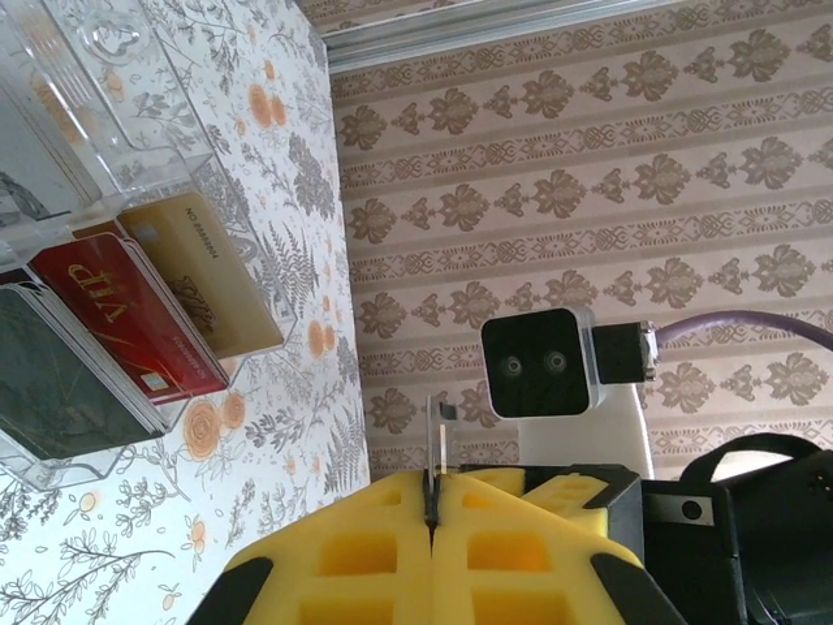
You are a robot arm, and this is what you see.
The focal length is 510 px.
Is the red card near column 124, row 319's pixel x-coordinate less than half the image width? yes
From the camera's view, which of right or left makes the statement 'the dark card near column 52, row 378 lies to the ___ of the orange-tan card near column 215, row 280' untrue? right
Which has fewer pixel columns between it and the image's right edge: the orange-tan card near column 215, row 280 or the dark card near column 52, row 378? the orange-tan card
Measured horizontally, which side edge of the photo is a shorter distance from the red card near column 124, row 319: right or left? left
Which of the dark card near column 52, row 378 or the orange-tan card near column 215, row 280 has the larger y coordinate if y increases upward in the image? the orange-tan card
